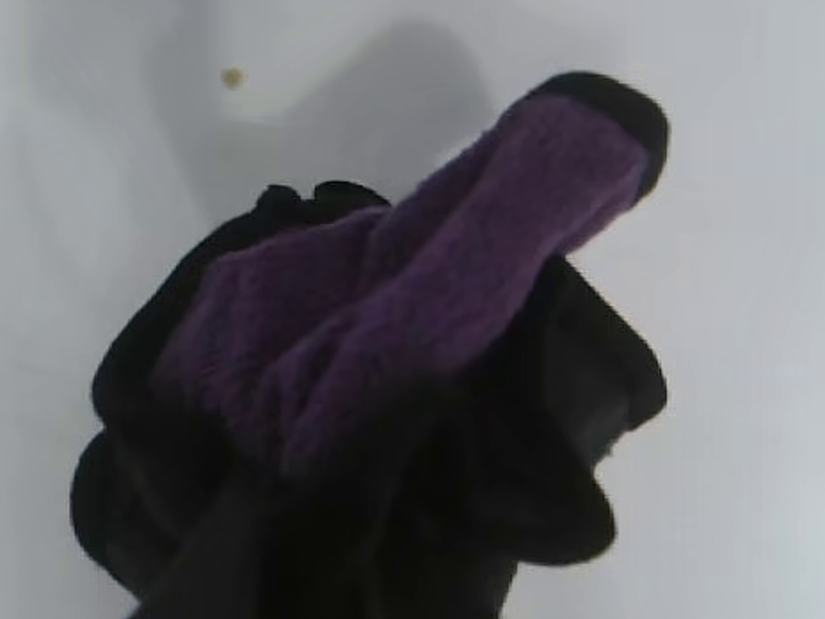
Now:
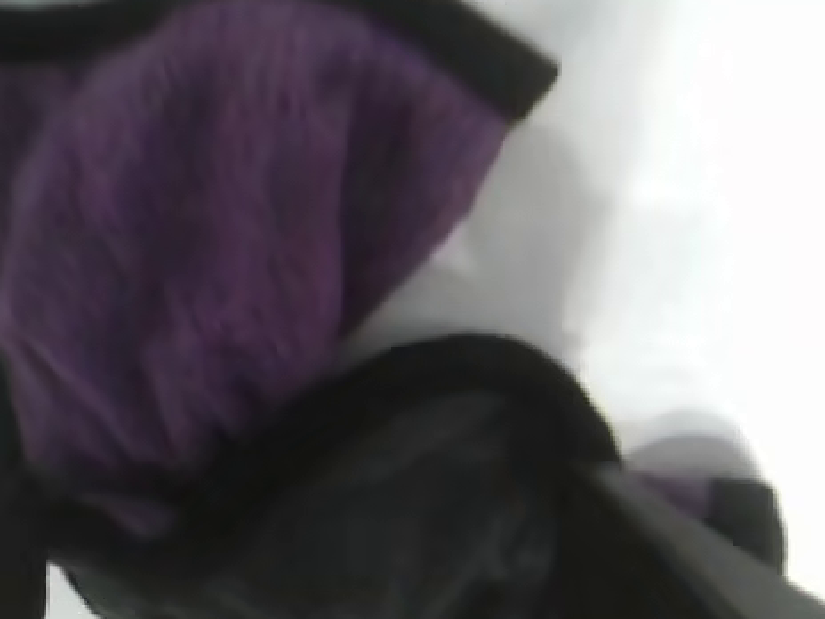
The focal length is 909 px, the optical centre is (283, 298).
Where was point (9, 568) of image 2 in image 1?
on the gripper
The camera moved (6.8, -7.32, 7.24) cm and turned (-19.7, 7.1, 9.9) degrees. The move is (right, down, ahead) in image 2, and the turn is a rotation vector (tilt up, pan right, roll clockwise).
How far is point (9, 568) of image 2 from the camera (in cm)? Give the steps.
Match in image 1: it moves with the camera, so can't triangulate
Depth by eye ≈ 10.7 cm
